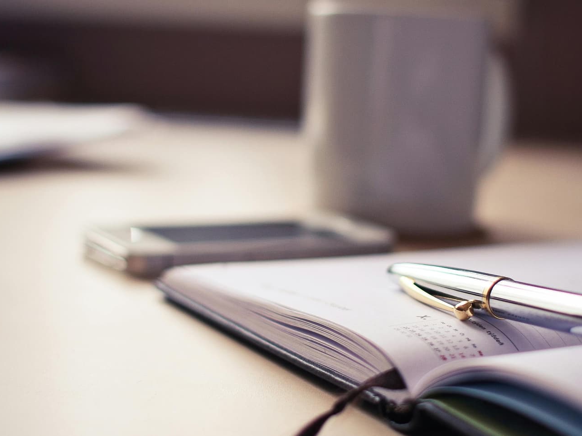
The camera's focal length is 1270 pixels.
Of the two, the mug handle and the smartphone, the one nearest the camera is the smartphone.
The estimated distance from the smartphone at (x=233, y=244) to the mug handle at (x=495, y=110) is 16 cm.
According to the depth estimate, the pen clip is 41 cm from the camera.
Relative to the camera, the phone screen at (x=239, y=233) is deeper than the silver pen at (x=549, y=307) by 16 cm.
